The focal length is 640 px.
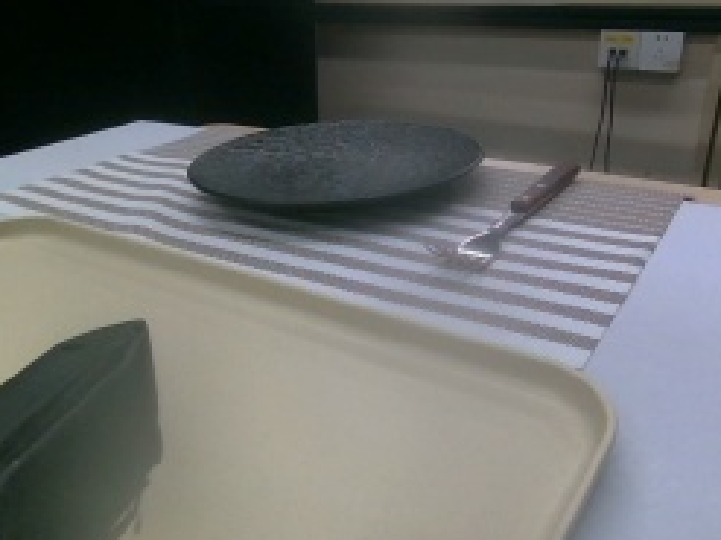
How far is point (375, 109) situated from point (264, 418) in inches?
63.82

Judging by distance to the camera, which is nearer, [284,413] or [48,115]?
[284,413]

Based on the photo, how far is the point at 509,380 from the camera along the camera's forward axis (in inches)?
8.99

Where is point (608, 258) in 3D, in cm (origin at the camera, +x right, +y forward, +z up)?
(13.2, 33.0, 0.6)

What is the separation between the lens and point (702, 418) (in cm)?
21.0

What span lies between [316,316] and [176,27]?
39.80 inches

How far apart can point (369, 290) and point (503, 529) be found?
0.162 meters

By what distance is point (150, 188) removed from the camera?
19.23 inches

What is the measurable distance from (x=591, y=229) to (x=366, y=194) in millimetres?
143

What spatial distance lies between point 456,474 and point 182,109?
1.094 meters

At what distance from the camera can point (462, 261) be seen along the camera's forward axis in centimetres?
33.9

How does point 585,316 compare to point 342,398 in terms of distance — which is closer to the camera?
point 342,398

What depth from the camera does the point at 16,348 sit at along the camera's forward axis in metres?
0.280

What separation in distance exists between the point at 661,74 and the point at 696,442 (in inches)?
54.57

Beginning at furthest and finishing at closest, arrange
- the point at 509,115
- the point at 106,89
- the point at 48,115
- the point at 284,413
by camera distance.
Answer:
the point at 509,115 → the point at 106,89 → the point at 48,115 → the point at 284,413

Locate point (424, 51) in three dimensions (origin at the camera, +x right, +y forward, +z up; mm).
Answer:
(166, 1629, 554)

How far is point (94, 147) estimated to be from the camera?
0.610 meters

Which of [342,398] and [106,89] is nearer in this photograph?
[342,398]

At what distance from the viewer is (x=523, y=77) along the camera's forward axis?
1.522 m

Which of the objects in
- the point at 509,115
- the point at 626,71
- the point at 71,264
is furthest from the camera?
the point at 509,115

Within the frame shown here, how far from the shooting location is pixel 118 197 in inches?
18.69

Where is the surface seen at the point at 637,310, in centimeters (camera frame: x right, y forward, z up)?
(12.6, 28.0, -1.9)

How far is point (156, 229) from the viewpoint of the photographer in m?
0.407
